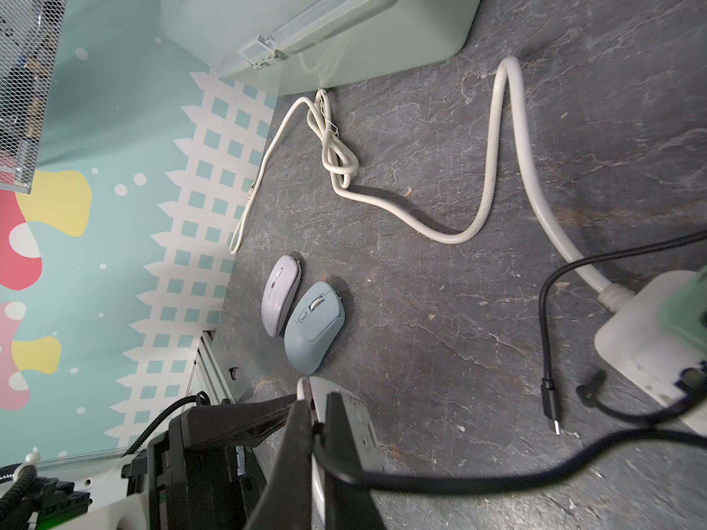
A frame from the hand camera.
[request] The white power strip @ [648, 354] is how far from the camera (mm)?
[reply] ~129mm
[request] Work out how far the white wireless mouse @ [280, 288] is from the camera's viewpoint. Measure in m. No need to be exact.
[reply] ~0.41m
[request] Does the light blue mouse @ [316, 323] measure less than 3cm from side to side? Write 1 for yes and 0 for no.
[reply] 0
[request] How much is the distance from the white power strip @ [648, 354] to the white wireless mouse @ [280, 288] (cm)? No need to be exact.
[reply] ~34cm
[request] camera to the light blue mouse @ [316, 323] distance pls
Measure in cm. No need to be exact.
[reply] ~32cm
